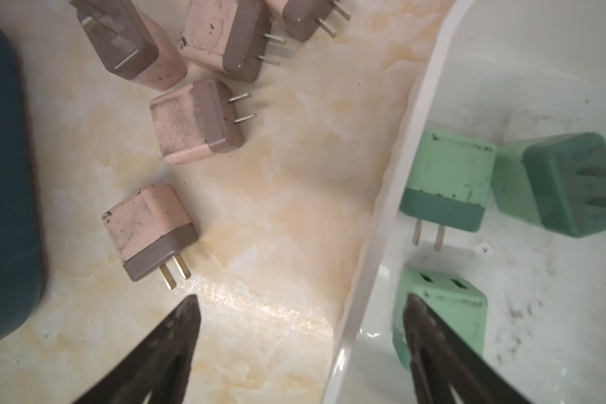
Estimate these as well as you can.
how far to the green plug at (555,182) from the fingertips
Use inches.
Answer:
Approximately 4.9 in.
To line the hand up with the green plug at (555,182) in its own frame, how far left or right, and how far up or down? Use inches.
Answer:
In the end effector's frame, pointing the fingers straight at the green plug at (555,182) calls for a shift of 4.5 in right and 1.3 in up.
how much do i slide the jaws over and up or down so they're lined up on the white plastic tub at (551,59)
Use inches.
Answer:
5.9 in right and 3.1 in up, then it's aligned.
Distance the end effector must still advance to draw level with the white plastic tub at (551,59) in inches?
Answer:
About 4.2 in, forward only.
